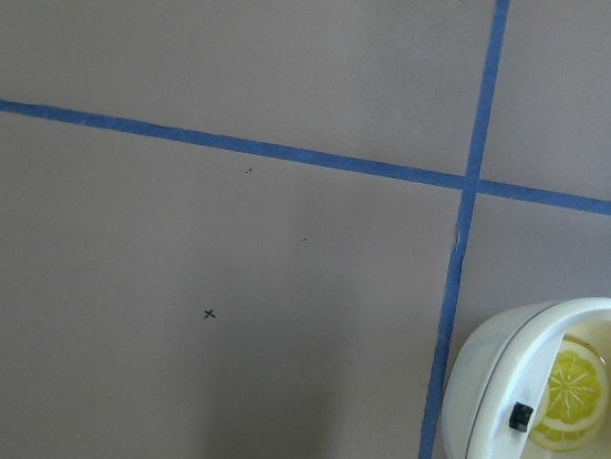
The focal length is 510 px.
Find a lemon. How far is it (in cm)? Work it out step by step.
Location: (571, 395)
Edges: (570, 431), (585, 347)
Size in pixels = √((585 − 570)² + (431 − 347)²) = 85 px
Real size ≈ 5.8 cm
Distance from the camera = focal length × real size ÷ size in pixels = 510 × 5.8 ÷ 85 = 34.8 cm
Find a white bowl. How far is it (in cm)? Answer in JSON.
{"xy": [487, 387], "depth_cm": 23.2}
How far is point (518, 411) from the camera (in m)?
0.226
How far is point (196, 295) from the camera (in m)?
0.368
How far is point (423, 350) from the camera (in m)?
0.362
